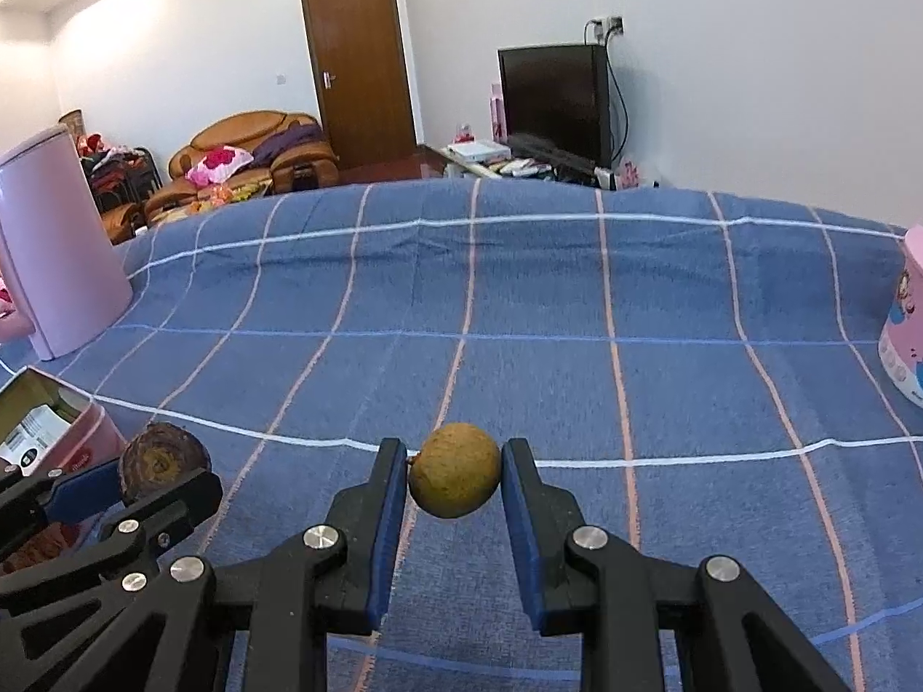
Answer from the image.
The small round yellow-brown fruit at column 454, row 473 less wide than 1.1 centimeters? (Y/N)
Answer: N
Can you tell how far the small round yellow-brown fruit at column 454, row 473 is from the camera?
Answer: The small round yellow-brown fruit at column 454, row 473 sits about 4.3 inches away.
